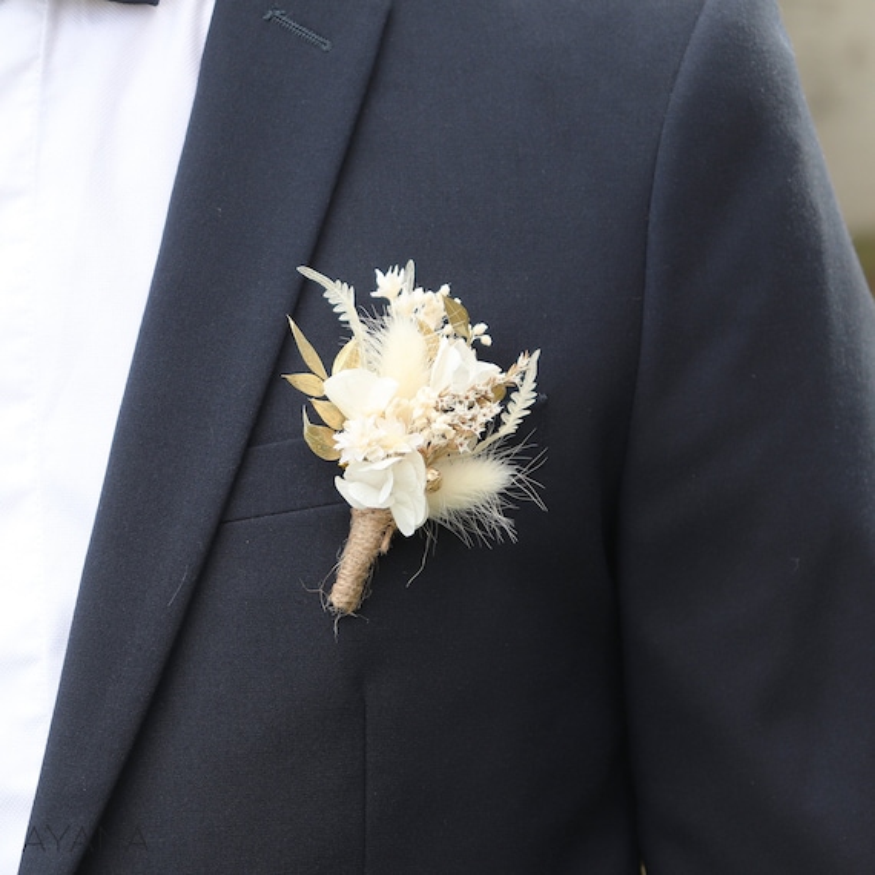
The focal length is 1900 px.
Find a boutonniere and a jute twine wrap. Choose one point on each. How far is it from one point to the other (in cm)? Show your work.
Boutonniere: at (413, 422), depth ≈ 61.1 cm
Jute twine wrap: at (359, 556), depth ≈ 62.5 cm
Difference in the image plane ≈ 4.7 cm
Depth difference = 62.5 - 61.1 = 1.4 cm
Straight-line distance = √(difference in the image plane² + depth difference²) = √(4.7² + 1.4²) = 4.9 cm
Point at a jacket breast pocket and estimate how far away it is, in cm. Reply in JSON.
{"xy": [281, 481], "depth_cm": 63.1}
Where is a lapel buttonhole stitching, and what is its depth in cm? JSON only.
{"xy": [298, 29], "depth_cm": 64.9}
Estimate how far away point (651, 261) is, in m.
0.65
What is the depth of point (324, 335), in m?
0.64
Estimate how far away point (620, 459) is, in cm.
67.0
